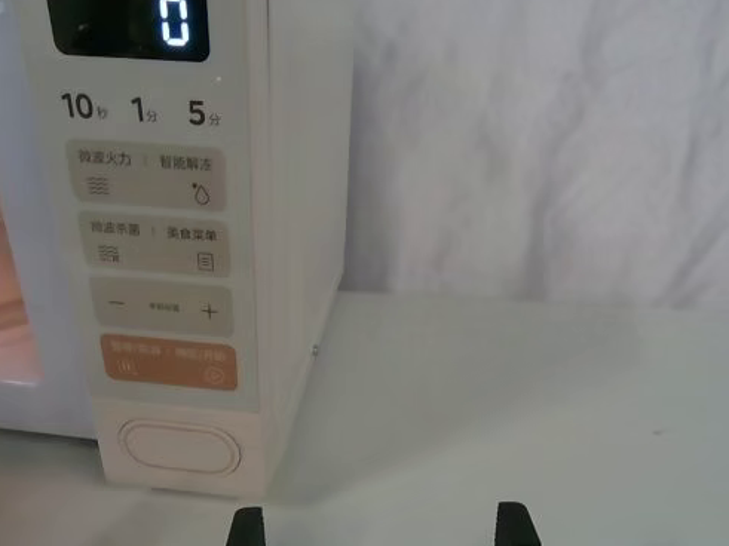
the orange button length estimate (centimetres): 6
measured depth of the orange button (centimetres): 25
